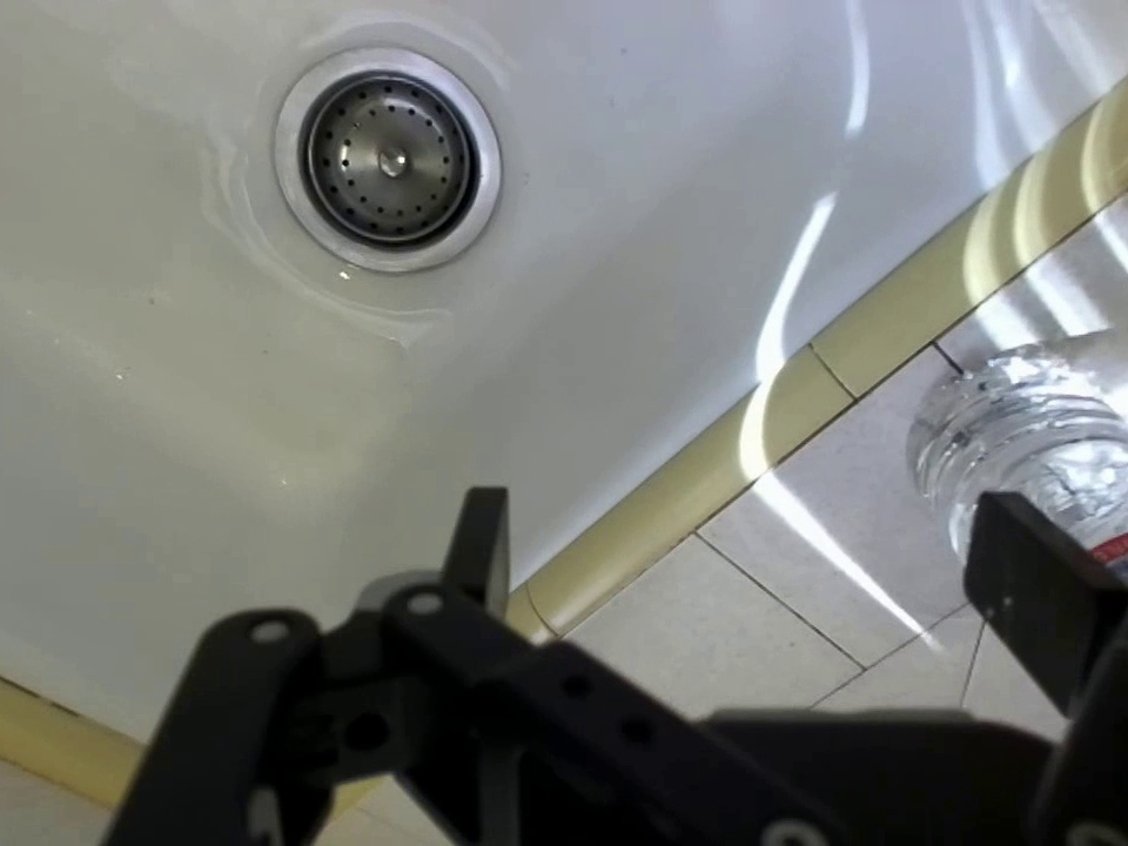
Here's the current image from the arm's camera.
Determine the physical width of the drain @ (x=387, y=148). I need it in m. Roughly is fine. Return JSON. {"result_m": 0.11}
